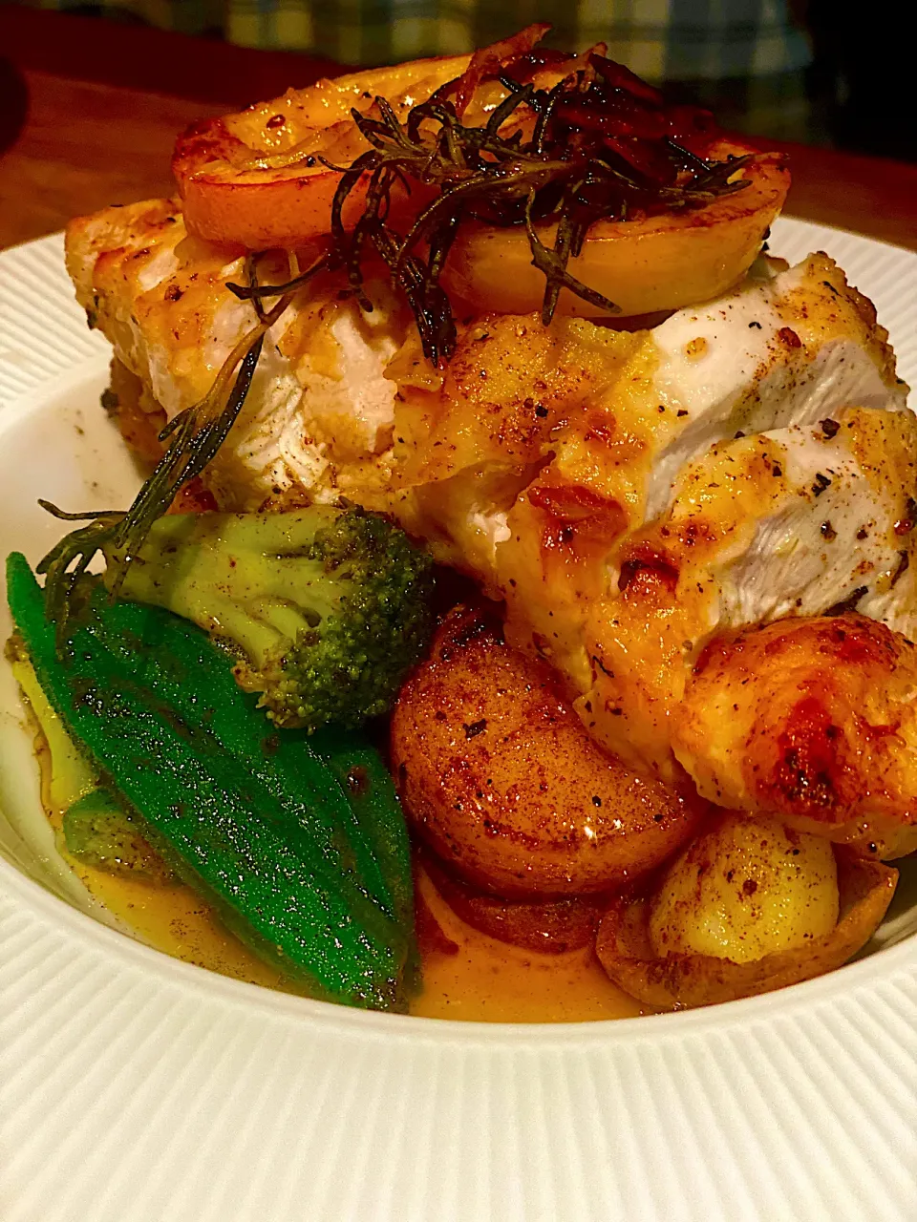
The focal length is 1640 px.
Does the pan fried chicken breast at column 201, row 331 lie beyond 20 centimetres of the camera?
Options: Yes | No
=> Yes
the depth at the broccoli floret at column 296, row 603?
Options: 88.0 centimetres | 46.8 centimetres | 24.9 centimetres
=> 24.9 centimetres
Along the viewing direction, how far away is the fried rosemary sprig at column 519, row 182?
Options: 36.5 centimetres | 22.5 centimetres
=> 22.5 centimetres
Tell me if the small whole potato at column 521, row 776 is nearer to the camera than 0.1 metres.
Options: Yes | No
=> No
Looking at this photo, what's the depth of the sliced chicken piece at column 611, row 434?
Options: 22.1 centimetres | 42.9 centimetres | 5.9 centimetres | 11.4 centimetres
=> 22.1 centimetres
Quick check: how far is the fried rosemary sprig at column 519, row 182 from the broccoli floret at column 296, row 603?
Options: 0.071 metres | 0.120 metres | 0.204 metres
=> 0.071 metres
